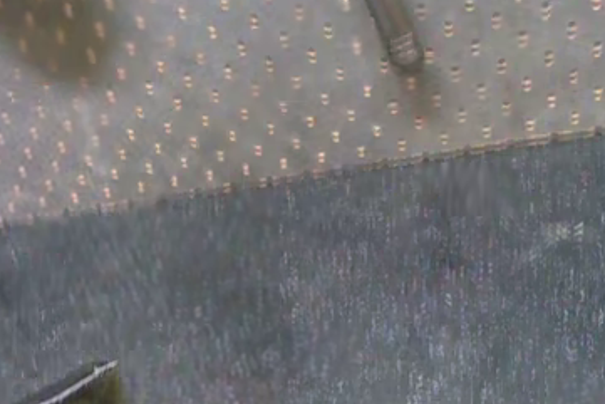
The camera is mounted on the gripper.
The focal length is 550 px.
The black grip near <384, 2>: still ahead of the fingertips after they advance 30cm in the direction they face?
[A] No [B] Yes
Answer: [A]
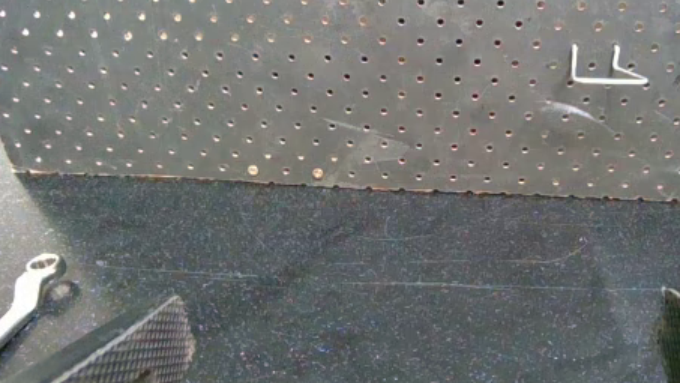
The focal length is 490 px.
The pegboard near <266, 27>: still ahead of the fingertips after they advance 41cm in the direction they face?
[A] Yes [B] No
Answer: [B]
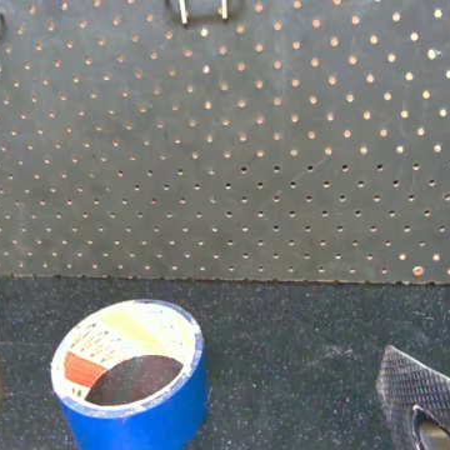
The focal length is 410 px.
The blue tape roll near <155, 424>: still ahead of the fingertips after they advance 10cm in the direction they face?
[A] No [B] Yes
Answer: [A]
